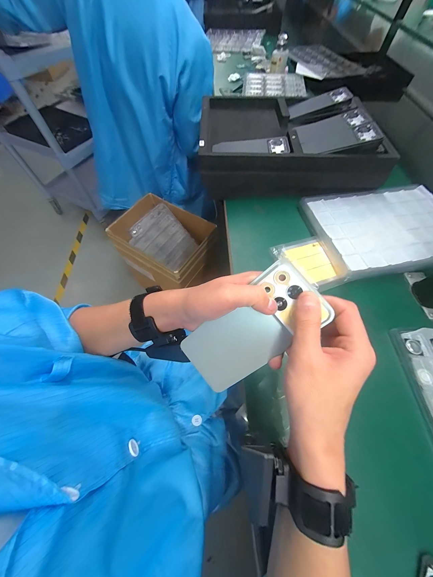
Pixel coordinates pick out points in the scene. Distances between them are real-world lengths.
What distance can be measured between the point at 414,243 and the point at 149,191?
992 millimetres

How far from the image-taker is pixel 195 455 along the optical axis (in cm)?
39.4

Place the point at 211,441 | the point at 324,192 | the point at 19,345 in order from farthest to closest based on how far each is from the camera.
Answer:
the point at 324,192
the point at 211,441
the point at 19,345

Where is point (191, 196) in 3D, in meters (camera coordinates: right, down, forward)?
(-0.130, -0.469, 1.073)

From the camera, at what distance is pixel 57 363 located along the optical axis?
224 millimetres

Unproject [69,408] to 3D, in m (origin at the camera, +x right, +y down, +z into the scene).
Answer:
(-0.155, 0.127, 0.222)

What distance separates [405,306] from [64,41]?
1.53 metres

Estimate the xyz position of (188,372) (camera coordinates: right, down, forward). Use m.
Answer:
(-0.057, 0.171, 0.425)

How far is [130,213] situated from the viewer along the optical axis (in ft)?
3.03

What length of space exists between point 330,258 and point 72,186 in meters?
1.73

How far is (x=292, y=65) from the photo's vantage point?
35.39 inches

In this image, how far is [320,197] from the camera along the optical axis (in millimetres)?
497

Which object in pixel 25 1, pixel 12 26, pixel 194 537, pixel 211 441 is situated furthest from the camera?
pixel 12 26

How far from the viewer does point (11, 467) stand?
0.14 m

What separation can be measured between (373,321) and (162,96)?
33.85 inches

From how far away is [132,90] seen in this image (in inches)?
27.28

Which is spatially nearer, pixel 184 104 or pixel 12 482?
pixel 12 482

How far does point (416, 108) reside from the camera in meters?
0.88

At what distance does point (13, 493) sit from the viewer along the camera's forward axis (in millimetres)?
133

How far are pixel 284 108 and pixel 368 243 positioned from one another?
16.71 inches

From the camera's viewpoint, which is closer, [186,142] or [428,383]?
[428,383]

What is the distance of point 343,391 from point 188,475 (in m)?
0.26

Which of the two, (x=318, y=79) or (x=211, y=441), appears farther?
(x=318, y=79)
